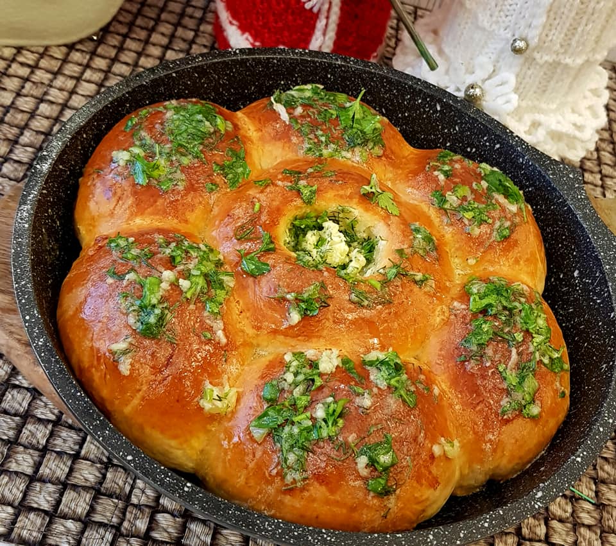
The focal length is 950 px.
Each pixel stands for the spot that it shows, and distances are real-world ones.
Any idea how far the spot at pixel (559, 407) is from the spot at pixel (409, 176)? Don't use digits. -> thirteen centimetres
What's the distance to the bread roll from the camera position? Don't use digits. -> forty centimetres
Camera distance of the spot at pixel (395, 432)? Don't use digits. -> thirty-eight centimetres
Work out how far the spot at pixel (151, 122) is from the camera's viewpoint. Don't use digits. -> forty-six centimetres
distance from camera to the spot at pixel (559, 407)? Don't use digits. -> forty-three centimetres
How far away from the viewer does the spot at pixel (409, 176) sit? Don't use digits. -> forty-seven centimetres
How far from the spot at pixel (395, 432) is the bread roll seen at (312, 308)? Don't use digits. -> six centimetres
